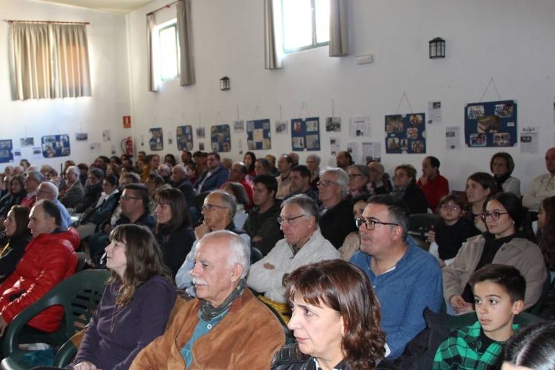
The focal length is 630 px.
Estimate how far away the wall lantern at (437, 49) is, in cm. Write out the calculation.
Edge pixels: (437, 36), (437, 59)
True size ≈ 26.0 cm
Size in pixels = 59 - 36 = 23 px
Depth = focal length * true size / size in pixels = 630 * 26.0 / 23 = 712.2 cm
